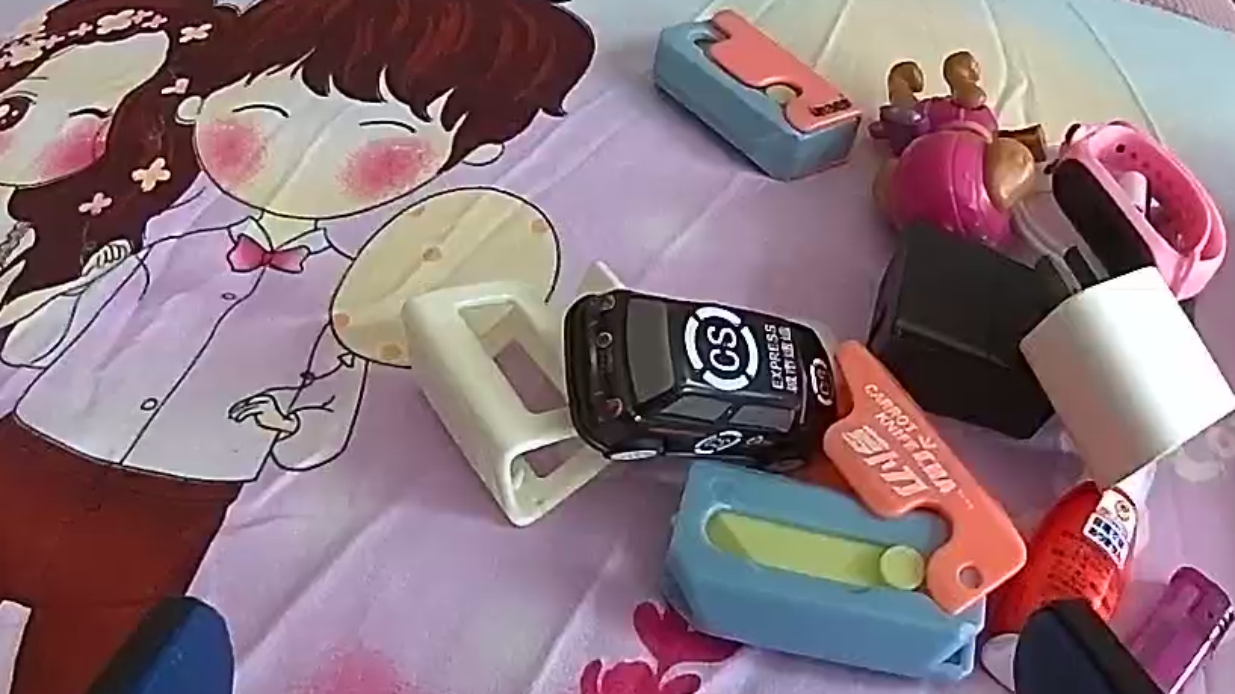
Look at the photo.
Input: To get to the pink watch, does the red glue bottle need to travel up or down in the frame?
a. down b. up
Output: b. up
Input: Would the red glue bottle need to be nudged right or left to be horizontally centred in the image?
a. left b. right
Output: a. left
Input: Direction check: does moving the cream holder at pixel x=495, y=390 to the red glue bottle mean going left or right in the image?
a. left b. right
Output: b. right
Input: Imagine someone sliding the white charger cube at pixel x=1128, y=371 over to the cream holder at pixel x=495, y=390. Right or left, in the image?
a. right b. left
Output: b. left
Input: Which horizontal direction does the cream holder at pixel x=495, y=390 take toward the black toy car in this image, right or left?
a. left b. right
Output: b. right
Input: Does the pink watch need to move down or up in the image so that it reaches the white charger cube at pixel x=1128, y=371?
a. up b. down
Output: b. down
